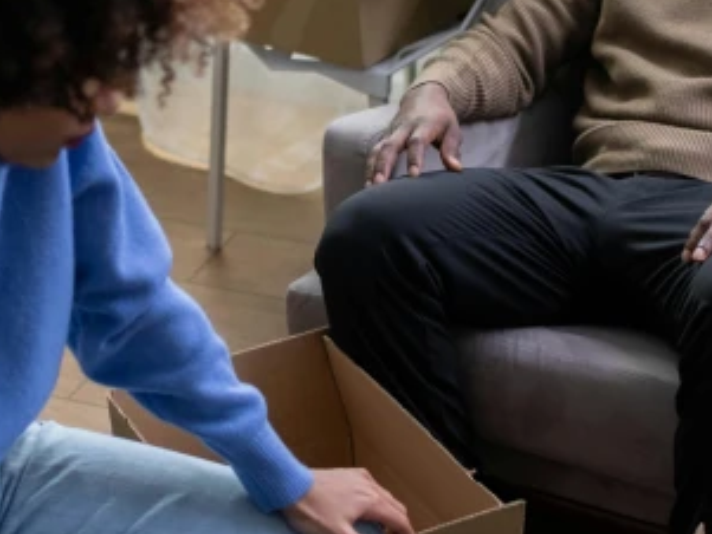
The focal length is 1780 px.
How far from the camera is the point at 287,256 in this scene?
9.20 feet

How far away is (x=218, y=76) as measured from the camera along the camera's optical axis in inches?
106

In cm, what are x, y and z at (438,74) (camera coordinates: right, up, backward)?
(10, 23, -215)

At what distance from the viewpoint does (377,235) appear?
194cm

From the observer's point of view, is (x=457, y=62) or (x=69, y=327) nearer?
(x=69, y=327)

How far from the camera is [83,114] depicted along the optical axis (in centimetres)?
112

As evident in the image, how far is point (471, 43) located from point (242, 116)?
0.96m

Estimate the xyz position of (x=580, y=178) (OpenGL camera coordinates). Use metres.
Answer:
(0.27, 0.10, -2.09)

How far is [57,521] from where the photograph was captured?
1.40m

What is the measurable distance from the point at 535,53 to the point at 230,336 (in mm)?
648

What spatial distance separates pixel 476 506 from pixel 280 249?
121 cm

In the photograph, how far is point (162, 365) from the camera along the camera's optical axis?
4.71 feet

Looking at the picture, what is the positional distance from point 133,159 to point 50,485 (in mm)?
1776

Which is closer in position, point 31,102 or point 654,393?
point 31,102

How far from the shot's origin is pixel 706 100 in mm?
2110

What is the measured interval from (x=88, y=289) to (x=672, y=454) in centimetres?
73

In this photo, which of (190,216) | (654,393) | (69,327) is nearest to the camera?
(69,327)

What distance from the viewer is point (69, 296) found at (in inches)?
52.6

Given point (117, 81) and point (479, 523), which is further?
point (479, 523)

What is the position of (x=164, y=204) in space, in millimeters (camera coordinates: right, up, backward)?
(-323, 106, -2996)

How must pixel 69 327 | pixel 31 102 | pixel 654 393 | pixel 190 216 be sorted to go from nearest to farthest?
pixel 31 102, pixel 69 327, pixel 654 393, pixel 190 216

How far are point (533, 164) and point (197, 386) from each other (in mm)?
976

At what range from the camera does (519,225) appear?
200 cm
